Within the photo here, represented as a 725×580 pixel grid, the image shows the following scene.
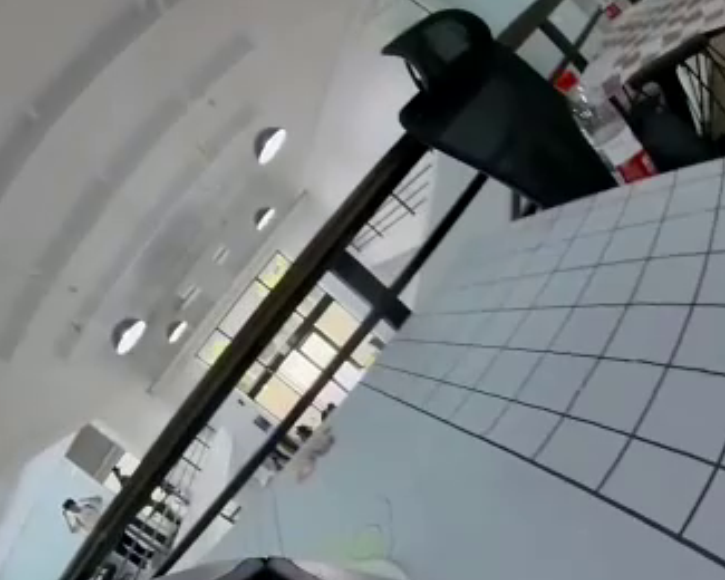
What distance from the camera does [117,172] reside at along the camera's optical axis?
3535mm

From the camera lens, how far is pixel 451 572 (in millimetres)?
221

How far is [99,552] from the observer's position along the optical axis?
521mm

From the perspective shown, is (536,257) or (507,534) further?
(536,257)

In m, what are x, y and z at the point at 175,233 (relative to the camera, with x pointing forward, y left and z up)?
(5.390, 3.151, 1.135)

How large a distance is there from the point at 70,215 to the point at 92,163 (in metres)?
0.665

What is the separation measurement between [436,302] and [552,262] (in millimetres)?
265

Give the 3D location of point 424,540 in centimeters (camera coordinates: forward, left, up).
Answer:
(26.7, -7.2, -22.8)

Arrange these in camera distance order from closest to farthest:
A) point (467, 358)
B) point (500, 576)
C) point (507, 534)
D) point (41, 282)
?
1. point (500, 576)
2. point (507, 534)
3. point (467, 358)
4. point (41, 282)

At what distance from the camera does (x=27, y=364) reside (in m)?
3.256

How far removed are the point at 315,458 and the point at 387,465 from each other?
0.223 m

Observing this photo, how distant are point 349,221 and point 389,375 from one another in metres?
0.401

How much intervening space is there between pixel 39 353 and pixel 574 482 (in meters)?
5.774

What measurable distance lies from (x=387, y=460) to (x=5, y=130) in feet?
11.843

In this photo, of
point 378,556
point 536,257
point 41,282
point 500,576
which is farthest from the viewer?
point 41,282

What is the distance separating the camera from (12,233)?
2352mm

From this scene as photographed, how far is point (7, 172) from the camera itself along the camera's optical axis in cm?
204.4

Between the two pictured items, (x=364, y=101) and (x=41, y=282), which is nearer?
(x=41, y=282)

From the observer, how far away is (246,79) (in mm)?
4711

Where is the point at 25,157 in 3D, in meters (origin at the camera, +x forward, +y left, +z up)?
(2.150, 2.849, 1.460)

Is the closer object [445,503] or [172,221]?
[445,503]

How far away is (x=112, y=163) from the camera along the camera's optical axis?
340.1 centimetres

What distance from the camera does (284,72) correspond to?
477.4 cm
